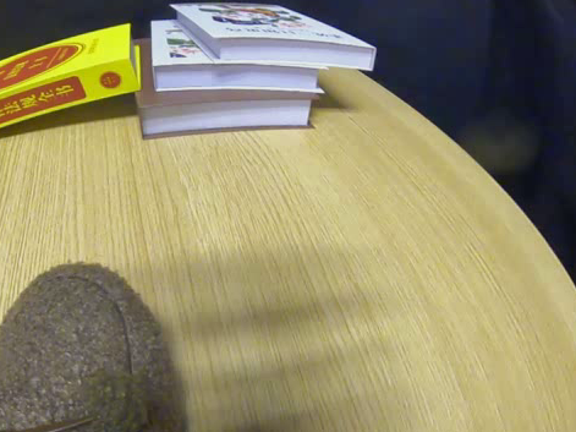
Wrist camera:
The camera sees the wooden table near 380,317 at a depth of twenty-three centimetres.
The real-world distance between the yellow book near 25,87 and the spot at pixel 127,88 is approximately nine centimetres.
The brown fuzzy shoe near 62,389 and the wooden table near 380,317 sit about eighteen centimetres from each other.
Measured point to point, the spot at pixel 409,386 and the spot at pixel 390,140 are twenty-seven centimetres apart.
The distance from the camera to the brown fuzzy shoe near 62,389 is ten centimetres.
